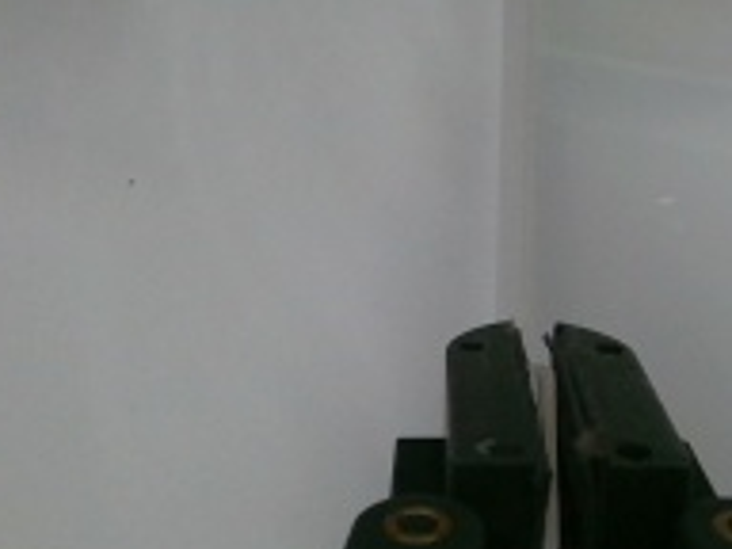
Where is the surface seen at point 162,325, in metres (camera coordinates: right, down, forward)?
(-0.035, 0.009, 0.147)

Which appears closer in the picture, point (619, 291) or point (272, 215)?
point (619, 291)

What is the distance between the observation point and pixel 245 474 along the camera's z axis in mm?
132

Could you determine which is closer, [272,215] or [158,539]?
[158,539]

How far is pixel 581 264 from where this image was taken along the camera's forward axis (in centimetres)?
12.2

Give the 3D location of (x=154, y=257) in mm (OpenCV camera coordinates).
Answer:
(-38, -3, 155)

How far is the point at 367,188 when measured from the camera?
159 mm

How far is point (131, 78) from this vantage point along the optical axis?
0.178 metres

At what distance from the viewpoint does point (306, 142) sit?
16.5cm

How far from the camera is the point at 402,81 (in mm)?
172

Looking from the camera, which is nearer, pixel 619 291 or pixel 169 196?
pixel 619 291

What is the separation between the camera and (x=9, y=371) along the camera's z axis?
145 millimetres

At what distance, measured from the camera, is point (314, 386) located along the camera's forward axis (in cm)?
13.9

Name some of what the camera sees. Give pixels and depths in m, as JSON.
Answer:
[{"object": "box", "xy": [707, 162], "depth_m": 0.131}]

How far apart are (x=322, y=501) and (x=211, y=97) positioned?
0.286 ft

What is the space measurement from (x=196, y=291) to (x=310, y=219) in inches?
0.96

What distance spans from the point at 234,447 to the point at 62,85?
89mm

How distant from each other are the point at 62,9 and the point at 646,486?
16.8cm
